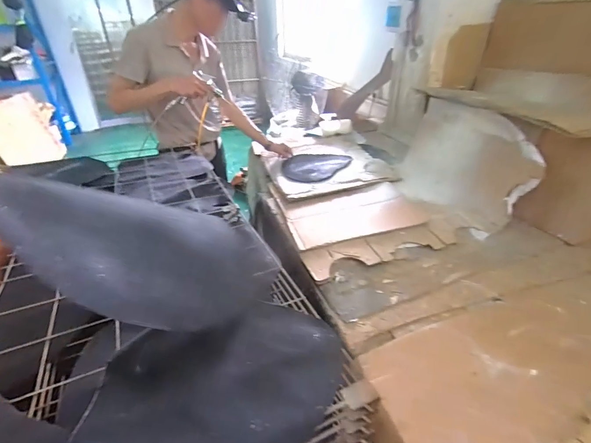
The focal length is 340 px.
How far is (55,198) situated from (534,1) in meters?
1.758

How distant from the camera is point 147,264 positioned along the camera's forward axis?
357 millimetres

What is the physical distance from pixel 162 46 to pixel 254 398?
4.284 ft

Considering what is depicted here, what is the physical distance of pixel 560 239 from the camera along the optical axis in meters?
1.149

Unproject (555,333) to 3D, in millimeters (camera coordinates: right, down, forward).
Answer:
(626, 270, 812)

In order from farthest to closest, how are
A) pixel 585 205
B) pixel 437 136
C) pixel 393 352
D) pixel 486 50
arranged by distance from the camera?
pixel 486 50 > pixel 437 136 > pixel 585 205 > pixel 393 352

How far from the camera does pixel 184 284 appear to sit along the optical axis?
0.379 metres

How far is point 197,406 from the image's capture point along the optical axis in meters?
0.402

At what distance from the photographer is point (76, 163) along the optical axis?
45.37 inches

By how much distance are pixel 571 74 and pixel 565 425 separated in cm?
122.8

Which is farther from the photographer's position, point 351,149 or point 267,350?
point 351,149

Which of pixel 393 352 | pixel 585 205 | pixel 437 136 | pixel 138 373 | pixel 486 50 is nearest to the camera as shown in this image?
pixel 138 373

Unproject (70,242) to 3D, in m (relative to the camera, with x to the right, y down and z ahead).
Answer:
(-0.206, 0.019, 0.309)

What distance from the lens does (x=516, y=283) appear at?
0.985 meters

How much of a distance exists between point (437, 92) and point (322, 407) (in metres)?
1.452

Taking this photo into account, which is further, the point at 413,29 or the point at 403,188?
the point at 413,29

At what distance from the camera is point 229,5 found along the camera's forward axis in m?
1.288

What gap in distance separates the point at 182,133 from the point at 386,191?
0.900 m

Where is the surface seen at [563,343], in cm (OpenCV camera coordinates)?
(62.2, 28.4, 78.4)

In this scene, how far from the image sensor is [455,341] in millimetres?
837

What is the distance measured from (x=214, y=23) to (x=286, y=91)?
3.181 feet

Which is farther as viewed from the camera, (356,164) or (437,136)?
(356,164)

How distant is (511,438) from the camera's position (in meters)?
0.658
